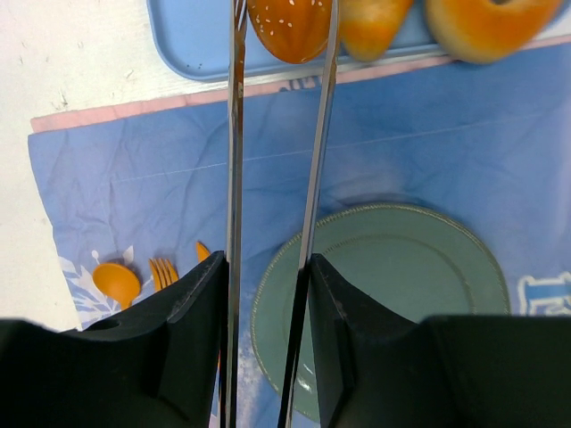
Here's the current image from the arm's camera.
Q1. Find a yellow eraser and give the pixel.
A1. No yellow eraser in this image

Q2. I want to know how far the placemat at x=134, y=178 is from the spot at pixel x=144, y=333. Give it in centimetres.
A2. 25.6 centimetres

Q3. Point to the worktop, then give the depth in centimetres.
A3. x=53, y=54, 27.1 centimetres

